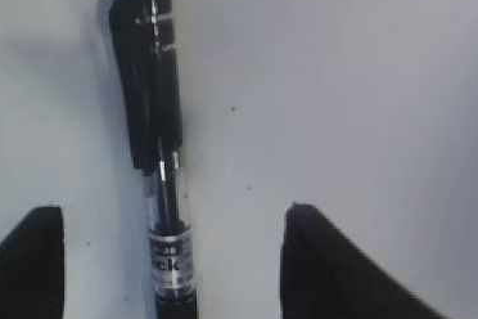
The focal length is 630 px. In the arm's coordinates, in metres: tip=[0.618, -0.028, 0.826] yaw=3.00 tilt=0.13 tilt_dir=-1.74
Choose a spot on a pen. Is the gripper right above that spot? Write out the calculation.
Pen: at (158, 184)
Going straight down, the gripper lands at: (171, 165)
Error right in the picture ≈ -0.003 m
Error up in the picture ≈ -0.006 m
Picture right, in the arm's axes = (cos(yaw), sin(yaw)) = (cos(3.00), sin(3.00)) = (-0.990, 0.141)
Picture up, in the arm's axes = (-sin(yaw), cos(yaw)) = (-0.141, -0.990)
Move = error right × picture right + error up × picture up = -0.003 × (-0.990, 0.141) + (-0.006) × (-0.141, -0.990) = (0.004, 0.006) m
Goal = tip + move = (0.618, -0.028) + (0.004, 0.006) = (0.622, -0.022) m
Distance to move = √(0.004² + 0.006²) = 0.007 m
Lined up (within 0.02 m)? 0.007 < 0.02, so yes
